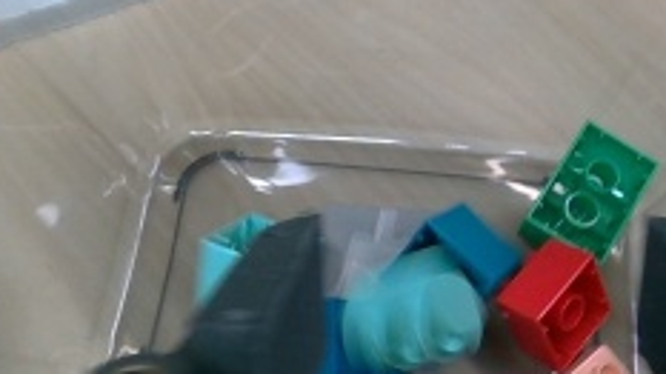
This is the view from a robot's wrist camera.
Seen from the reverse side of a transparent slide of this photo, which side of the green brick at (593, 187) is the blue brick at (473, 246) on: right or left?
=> right
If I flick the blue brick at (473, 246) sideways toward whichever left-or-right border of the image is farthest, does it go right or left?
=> left
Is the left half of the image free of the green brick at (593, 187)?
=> yes
